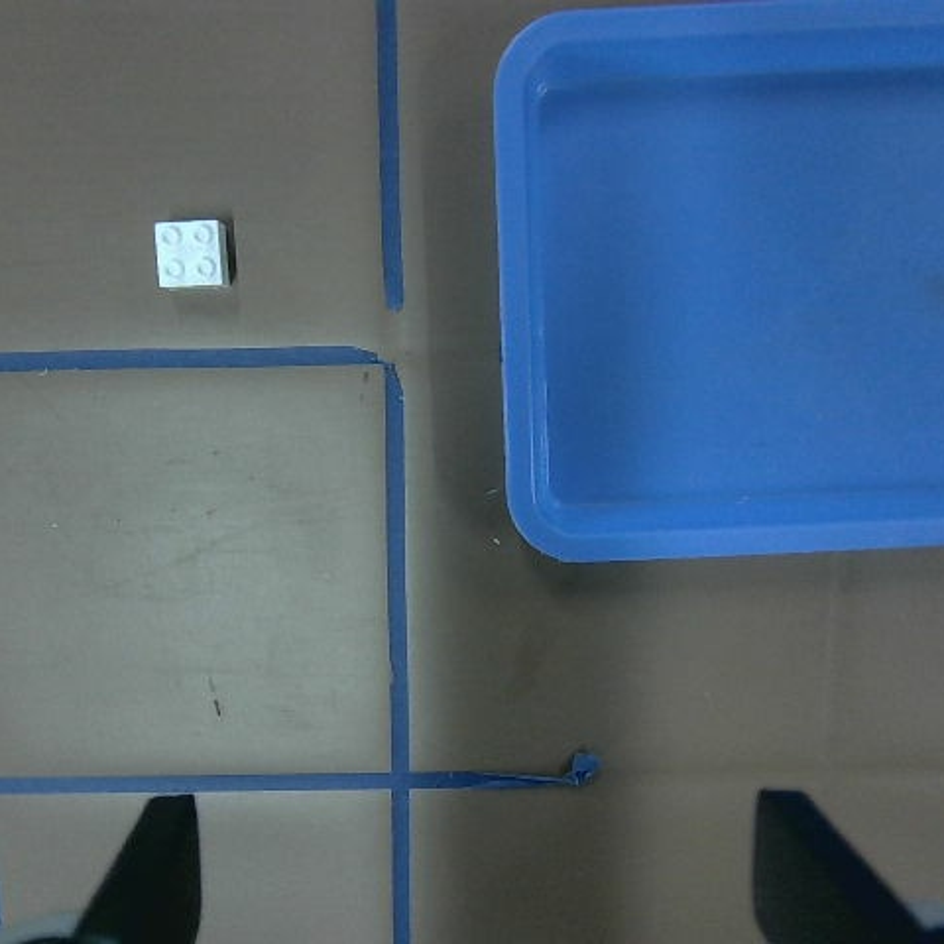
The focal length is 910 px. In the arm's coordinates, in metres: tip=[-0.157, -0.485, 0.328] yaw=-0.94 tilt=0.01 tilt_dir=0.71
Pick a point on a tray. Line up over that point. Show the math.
Tray: pixel (766, 205)
Where the gripper would land: (438, 516)
Gap right in the picture ≈ 0.170 m
Gap up in the picture ≈ 0.160 m
Picture right, in the arm's axes = (cos(yaw), sin(yaw)) = (cos(-0.94), sin(-0.94)) = (0.590, -0.808)
Picture up, in the arm's axes = (-sin(yaw), cos(yaw)) = (0.808, 0.590)
Move = gap right × picture right + gap up × picture up = 0.170 × (0.590, -0.808) + 0.160 × (0.808, 0.590) = (0.230, -0.043) m
Target = tip + move = (-0.157, -0.485) + (0.230, -0.043) = (0.073, -0.528) m
Distance to move = √(0.230² + (-0.043)²) = 0.234 m
Lined up before moving (within 0.02 m)? 0.234 ≥ 0.02, so no
